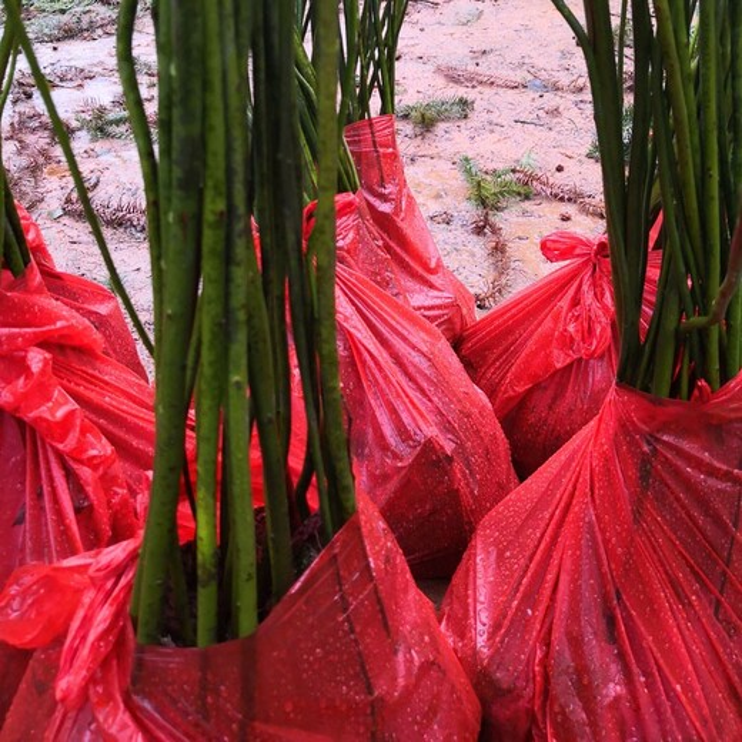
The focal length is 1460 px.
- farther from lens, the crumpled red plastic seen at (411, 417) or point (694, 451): the crumpled red plastic seen at (411, 417)
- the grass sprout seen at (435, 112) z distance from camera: 7.9 ft
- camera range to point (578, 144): 7.5 ft
